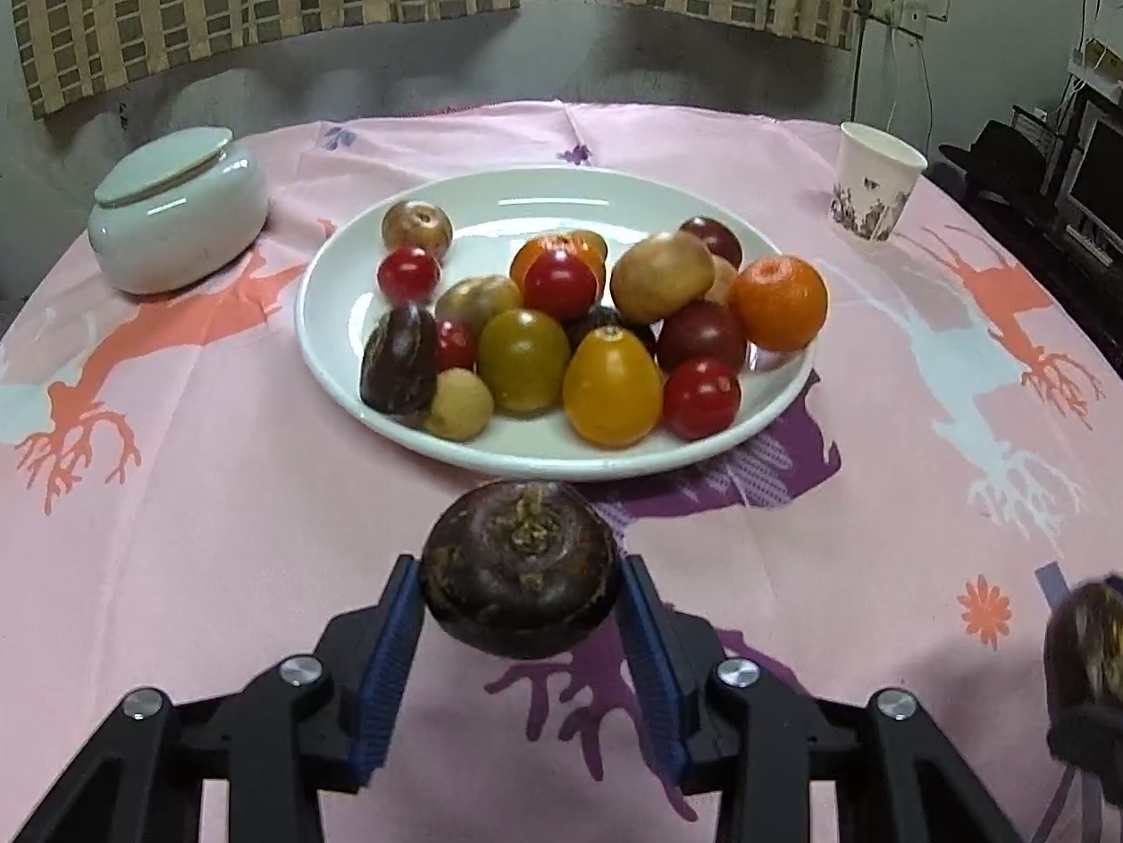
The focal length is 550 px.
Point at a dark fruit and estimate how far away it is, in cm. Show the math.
Position in the image: (520, 569)
Edge pixels: (422, 569), (618, 569)
Span in the image = 618 − 422 = 196 px
Actual span ≈ 4.3 cm
Distance from the camera = focal length × actual span / span in the image = 550 × 4.3 / 196 = 12.1 cm
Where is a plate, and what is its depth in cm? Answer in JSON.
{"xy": [337, 290], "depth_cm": 26.7}
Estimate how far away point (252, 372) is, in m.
0.251
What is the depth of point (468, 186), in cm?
33.2
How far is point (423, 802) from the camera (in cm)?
13.4
